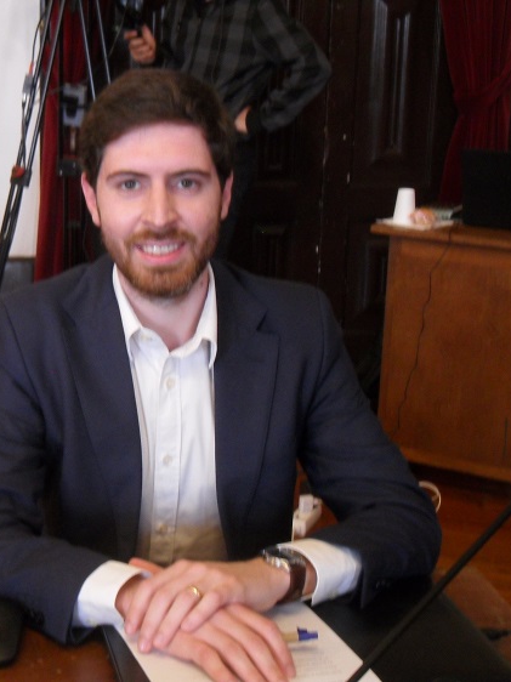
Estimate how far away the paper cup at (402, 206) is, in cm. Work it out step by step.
Edges: (409, 187), (401, 225)
True span ≈ 11.1 cm
Span in pixels = √((409 − 401)² + (225 − 187)²) = 39 px
Focal length ≈ 1390 px
Distance from the camera = focal length × true span ÷ span in pixels = 1390 × 11.1 ÷ 39 = 395.6 cm
